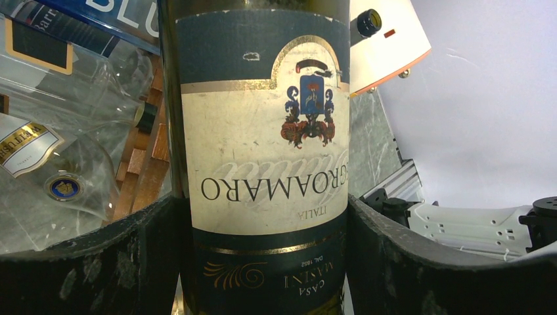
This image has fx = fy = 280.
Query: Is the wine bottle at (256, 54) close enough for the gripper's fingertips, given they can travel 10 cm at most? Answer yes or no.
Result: yes
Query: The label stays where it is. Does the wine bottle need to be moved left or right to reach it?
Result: left
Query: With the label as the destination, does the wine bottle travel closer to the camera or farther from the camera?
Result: farther
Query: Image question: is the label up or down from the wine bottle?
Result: down
